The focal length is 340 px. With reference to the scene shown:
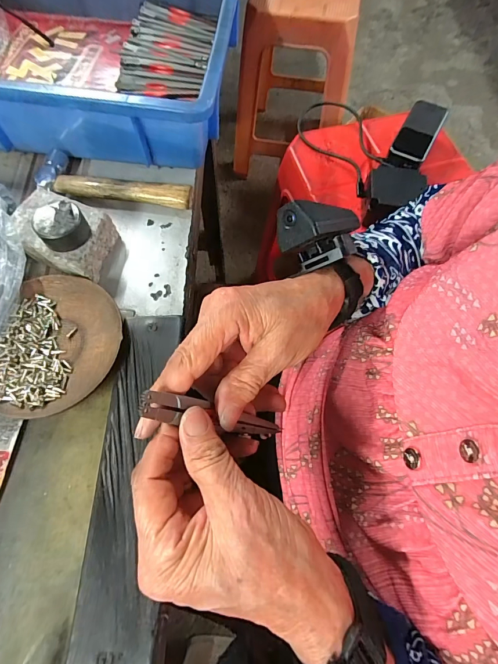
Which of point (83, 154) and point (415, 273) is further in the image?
point (83, 154)

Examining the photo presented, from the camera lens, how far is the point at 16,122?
1.079ft

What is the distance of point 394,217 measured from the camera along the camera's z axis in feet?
1.085

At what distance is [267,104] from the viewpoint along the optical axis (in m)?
1.389

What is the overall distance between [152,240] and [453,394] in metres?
0.277

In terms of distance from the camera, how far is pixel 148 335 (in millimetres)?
275

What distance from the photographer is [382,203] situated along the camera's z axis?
1.522 ft

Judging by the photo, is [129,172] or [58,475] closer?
[58,475]

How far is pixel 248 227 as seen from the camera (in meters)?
1.185

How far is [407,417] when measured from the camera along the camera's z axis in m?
0.217

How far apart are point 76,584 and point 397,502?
0.683 feet

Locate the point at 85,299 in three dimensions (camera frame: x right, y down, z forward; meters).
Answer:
(-0.136, -0.027, 0.285)

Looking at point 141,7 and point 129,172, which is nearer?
point 129,172

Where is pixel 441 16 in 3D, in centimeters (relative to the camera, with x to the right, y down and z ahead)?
(97.3, -159.1, 173.1)

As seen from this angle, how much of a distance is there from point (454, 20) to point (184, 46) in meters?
2.058

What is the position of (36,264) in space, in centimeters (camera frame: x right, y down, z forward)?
(-19.4, -6.1, 31.4)

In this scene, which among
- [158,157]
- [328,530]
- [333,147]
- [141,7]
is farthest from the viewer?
[333,147]

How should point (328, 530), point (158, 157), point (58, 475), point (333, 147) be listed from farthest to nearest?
1. point (333, 147)
2. point (158, 157)
3. point (328, 530)
4. point (58, 475)

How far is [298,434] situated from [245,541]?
0.587 feet

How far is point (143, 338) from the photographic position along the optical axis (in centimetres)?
27.3

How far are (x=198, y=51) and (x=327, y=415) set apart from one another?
456 mm

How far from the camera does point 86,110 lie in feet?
0.992

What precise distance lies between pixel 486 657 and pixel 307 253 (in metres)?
0.239
